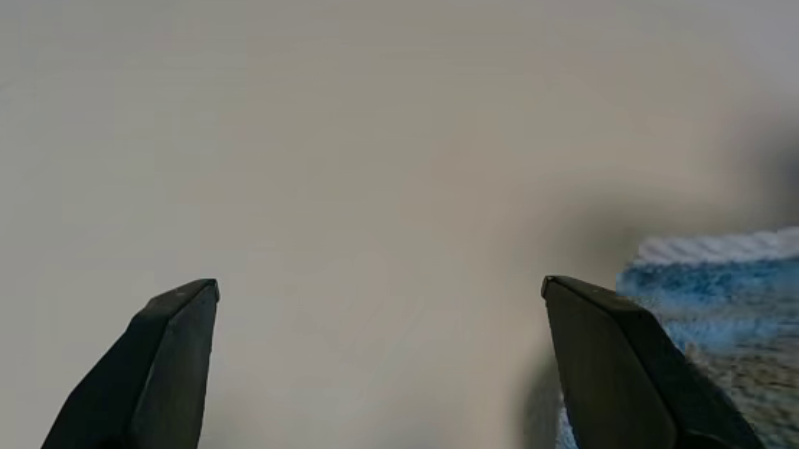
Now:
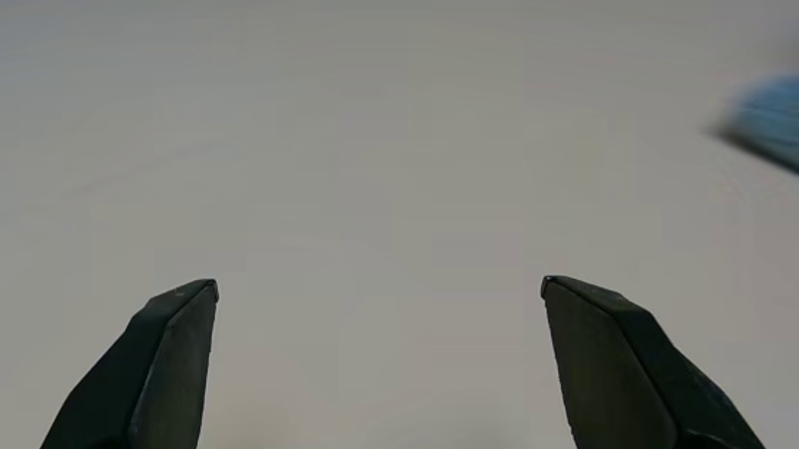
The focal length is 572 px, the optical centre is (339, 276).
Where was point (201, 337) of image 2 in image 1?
on the gripper
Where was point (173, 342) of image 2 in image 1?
on the gripper
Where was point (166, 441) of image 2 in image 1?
on the gripper
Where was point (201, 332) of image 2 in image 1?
on the gripper
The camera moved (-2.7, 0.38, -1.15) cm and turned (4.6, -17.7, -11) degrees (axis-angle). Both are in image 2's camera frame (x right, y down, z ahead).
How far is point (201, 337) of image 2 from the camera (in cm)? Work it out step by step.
Same point in image 1: it moves with the camera, so can't triangulate
Depth ≈ 11.1 cm
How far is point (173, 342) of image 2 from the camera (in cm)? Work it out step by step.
Same point in image 1: it moves with the camera, so can't triangulate
Depth ≈ 9.7 cm
